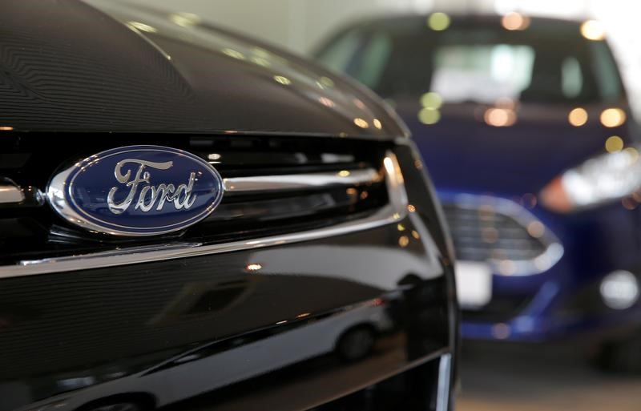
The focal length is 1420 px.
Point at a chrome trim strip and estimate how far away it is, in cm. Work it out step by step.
Pixel: (300, 181)
Opposite edges: (224, 186), (380, 175)
Size in the image = sqrt((380 - 224)^2 + (186 - 175)^2) = 156 px
Real size ≈ 16.1 cm
Depth = focal length * real size / size in the image = 1420 * 16.1 / 156 = 146.6 cm
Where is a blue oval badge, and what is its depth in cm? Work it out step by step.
Pixel: (136, 191)
Opposite edges: (46, 194), (221, 187)
Size in the image = sqrt((221 - 46)^2 + (194 - 187)^2) = 175 px
Real size ≈ 16.4 cm
Depth = focal length * real size / size in the image = 1420 * 16.4 / 175 = 133.1 cm
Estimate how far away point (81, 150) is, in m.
1.319
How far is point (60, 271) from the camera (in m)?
1.287
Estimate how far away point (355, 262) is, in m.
1.484
